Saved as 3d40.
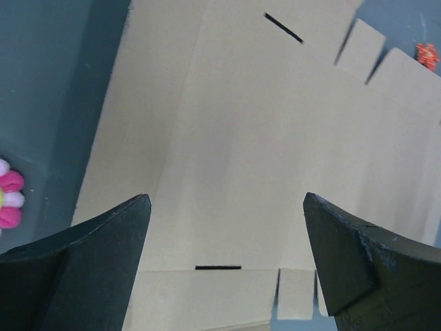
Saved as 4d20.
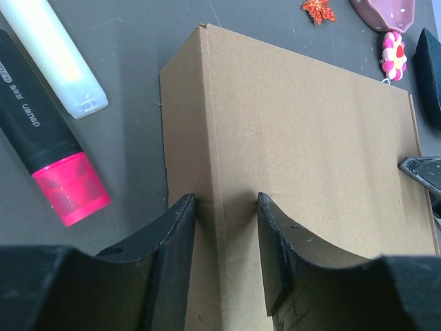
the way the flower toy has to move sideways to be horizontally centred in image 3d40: right.
